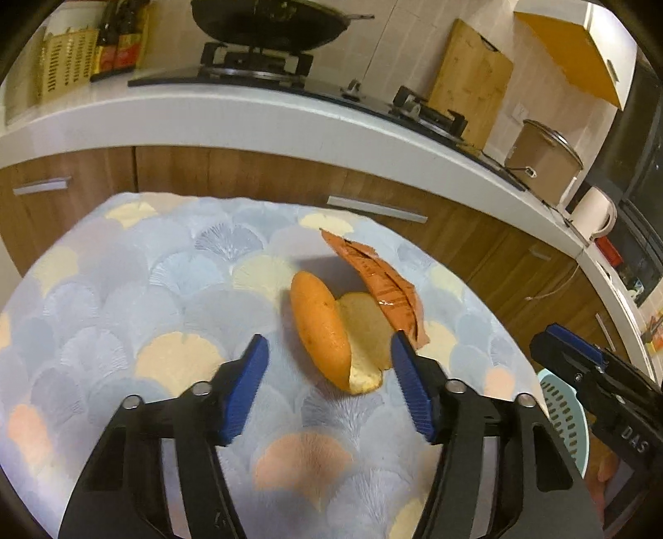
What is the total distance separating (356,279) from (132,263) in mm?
189

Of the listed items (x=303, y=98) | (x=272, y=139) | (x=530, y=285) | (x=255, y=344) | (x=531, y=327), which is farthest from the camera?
(x=531, y=327)

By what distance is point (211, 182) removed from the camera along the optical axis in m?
0.243

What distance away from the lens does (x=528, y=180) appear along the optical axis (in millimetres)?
597

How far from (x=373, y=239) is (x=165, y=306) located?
0.674ft

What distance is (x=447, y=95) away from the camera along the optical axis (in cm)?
63.2

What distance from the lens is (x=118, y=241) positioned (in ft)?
0.505

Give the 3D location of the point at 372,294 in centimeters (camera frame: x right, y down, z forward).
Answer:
(2.6, 1.3, 15.8)

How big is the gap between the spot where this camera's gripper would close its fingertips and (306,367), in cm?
4.0

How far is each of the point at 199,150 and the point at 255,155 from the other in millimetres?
59

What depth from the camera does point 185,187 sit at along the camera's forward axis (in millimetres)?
238

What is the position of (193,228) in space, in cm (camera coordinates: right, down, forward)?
(-11.7, -3.9, 19.2)

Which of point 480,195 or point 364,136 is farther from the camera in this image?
point 480,195

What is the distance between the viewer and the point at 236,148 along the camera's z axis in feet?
0.691

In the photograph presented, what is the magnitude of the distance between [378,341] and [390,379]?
3.9 cm

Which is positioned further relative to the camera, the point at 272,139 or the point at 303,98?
the point at 303,98

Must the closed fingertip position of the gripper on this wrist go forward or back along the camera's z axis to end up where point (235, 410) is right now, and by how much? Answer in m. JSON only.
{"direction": "back", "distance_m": 0.061}

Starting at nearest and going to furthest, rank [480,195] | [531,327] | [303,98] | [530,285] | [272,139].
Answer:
[272,139] → [303,98] → [480,195] → [530,285] → [531,327]

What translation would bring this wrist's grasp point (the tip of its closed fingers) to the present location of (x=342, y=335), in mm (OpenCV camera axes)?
(7, 0, 14)

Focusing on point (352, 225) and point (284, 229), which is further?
point (352, 225)

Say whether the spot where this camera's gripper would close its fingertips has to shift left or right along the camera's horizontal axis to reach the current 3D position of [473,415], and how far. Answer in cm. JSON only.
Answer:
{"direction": "right", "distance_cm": 4.2}

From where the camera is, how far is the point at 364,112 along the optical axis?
28.0 centimetres

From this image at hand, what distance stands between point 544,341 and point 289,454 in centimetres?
15.9

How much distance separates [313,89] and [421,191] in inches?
8.16

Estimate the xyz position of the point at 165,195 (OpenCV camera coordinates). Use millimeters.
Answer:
(-167, -80, 208)

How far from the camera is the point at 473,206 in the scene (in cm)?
32.1

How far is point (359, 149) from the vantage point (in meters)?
0.236
